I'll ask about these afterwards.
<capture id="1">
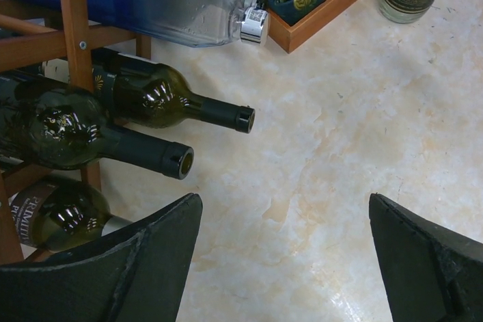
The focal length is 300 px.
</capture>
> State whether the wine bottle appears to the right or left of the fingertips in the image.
left
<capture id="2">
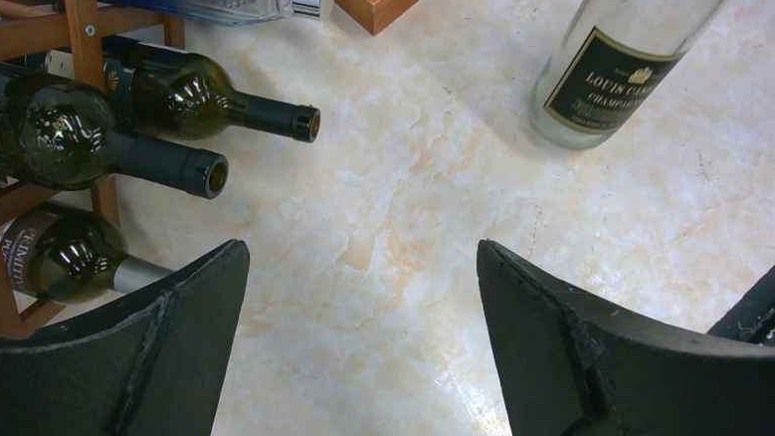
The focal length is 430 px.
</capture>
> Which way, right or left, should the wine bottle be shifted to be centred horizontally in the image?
left
